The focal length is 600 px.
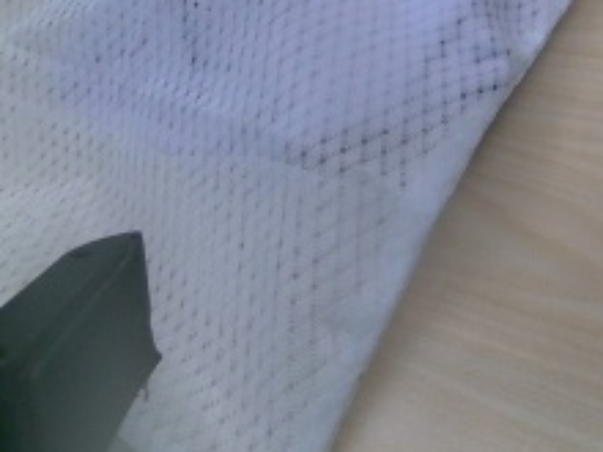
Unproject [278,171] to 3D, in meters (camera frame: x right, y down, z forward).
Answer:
(-0.008, -0.019, 0.205)

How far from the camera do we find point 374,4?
22.0cm

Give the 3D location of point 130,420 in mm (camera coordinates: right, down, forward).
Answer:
(-51, 58, 181)

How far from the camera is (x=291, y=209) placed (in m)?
0.194

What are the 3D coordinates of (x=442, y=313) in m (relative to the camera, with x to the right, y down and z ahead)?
(0.044, 0.027, 0.185)

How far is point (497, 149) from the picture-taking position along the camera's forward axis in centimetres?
21.9

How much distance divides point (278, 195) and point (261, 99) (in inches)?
1.60

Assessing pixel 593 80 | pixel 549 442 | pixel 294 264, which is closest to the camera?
pixel 549 442

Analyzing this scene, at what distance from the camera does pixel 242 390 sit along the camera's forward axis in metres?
0.179

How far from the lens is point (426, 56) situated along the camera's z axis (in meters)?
0.208

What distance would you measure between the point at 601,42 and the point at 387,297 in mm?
152

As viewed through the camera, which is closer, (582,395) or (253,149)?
(582,395)

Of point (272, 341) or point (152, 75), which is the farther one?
point (152, 75)

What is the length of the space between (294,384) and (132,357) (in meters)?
0.089

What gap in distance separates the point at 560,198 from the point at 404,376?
0.275 feet

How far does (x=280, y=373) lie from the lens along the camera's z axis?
0.586 ft

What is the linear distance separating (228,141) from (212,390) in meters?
0.090

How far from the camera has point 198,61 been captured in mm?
238

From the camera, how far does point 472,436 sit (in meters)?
0.161

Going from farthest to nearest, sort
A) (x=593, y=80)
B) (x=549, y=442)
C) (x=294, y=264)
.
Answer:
(x=593, y=80) > (x=294, y=264) > (x=549, y=442)

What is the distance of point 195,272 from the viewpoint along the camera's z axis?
0.202 metres

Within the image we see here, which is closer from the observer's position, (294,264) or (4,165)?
(294,264)

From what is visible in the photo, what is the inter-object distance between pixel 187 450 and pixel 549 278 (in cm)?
12.1
